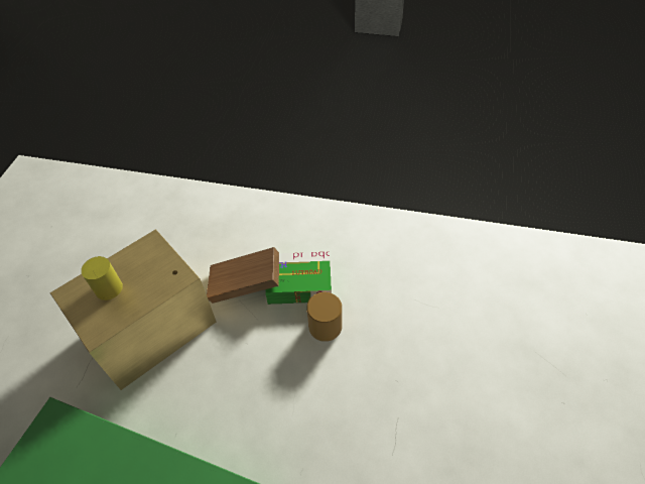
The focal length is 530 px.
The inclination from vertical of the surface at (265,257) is 69°.
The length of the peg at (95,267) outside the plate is 0.032 meters.
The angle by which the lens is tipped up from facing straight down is 38°.
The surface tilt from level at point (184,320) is 90°.
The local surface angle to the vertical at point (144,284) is 90°.
